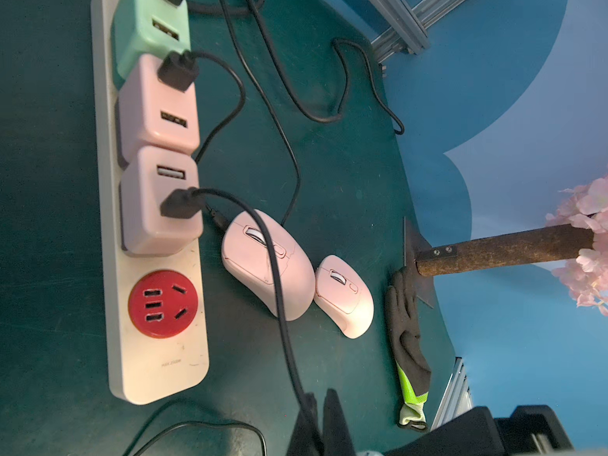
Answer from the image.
What's the camera's distance to the point at (365,361)? No need to be exact.
Answer: around 0.32 metres
i need the depth for the point at (365,266)
No need to be exact.
Answer: around 0.37 metres
For the log: distance between the point at (485,326) and the point at (458,150)? No need to be exact.
Answer: around 0.37 metres
If you stretched a string from the point at (365,361) straight to the point at (524,305), how long would it be? No need to be exact.
Answer: around 0.41 metres
distance from camera to the point at (458,150)? No need to be exact.
Answer: around 0.54 metres
